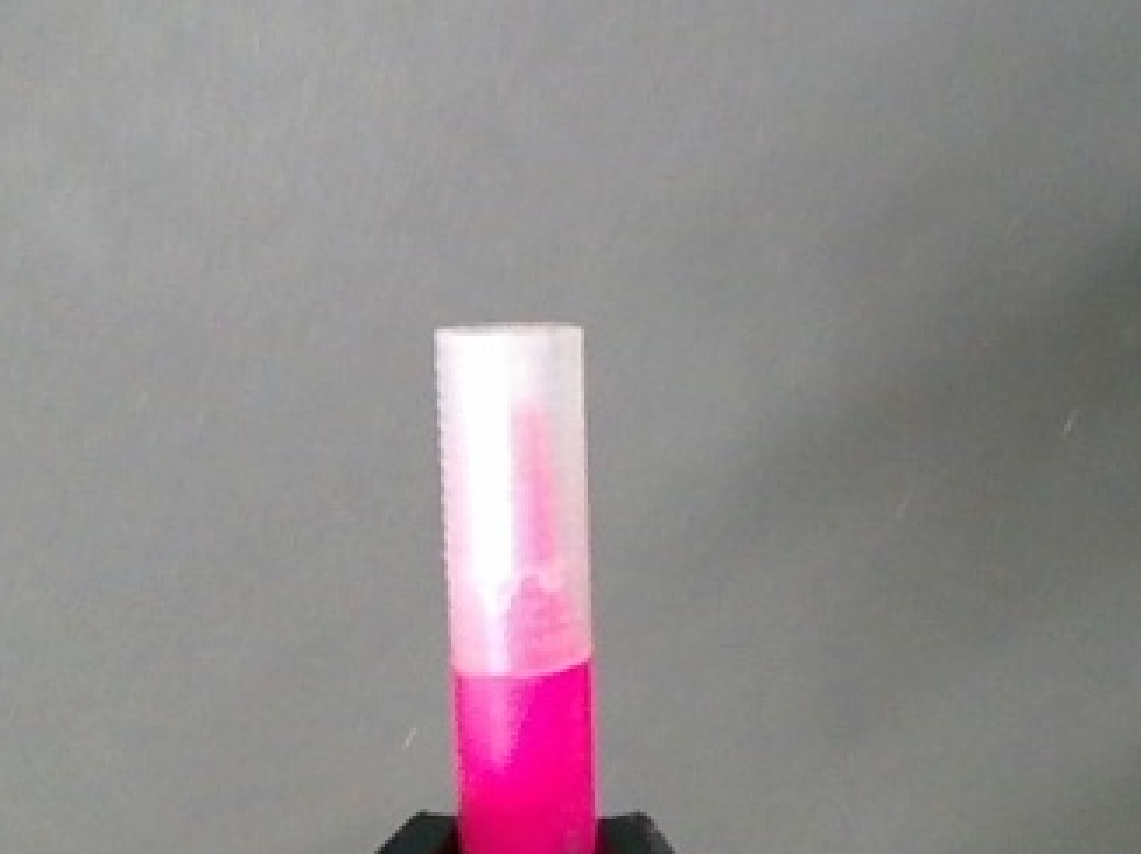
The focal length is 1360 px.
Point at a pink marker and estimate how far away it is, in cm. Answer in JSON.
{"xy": [512, 379], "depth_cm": 14.0}
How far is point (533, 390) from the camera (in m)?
0.140
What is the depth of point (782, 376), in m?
0.367
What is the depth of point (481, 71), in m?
0.348
